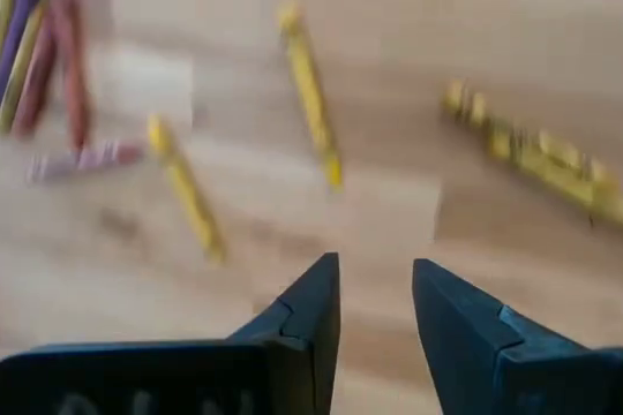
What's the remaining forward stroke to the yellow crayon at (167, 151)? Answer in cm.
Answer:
About 12.6 cm along the axis.
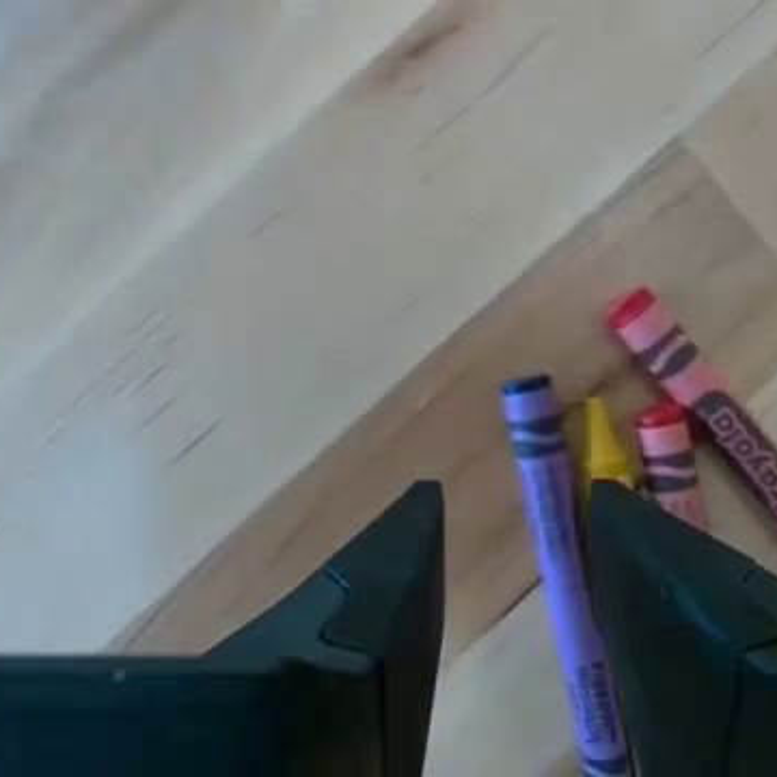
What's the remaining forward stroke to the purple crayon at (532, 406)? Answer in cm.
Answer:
About 1.2 cm along the axis.
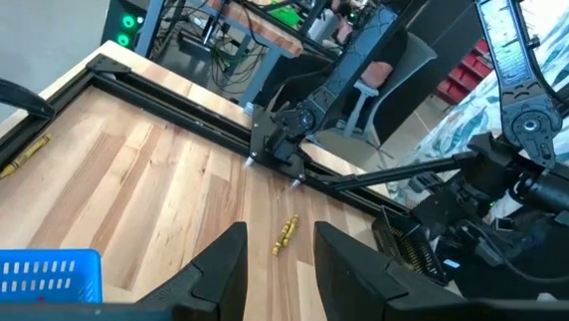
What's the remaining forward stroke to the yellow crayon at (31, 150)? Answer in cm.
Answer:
About 29.2 cm along the axis.
